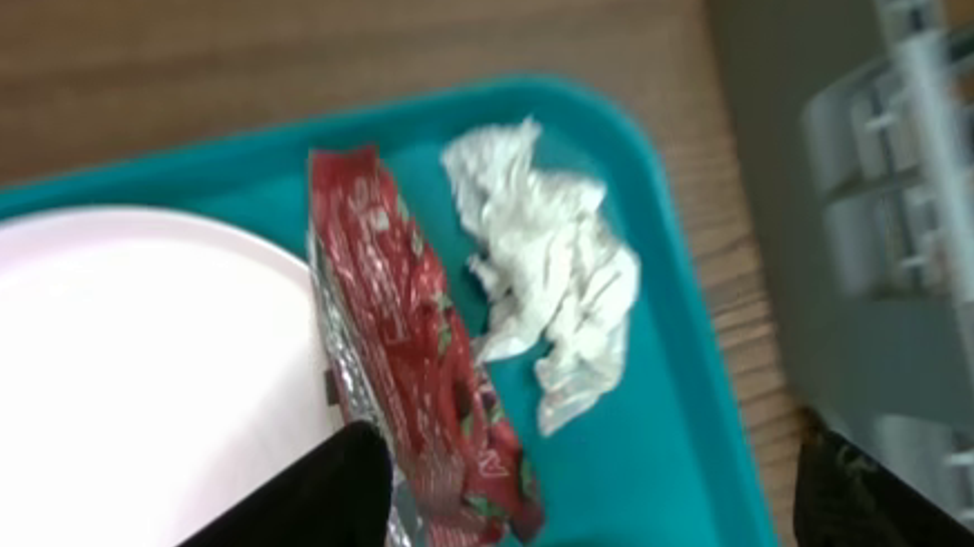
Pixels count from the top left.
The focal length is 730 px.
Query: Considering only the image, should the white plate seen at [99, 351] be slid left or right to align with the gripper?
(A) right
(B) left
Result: (A) right
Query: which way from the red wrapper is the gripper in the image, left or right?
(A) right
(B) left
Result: (A) right
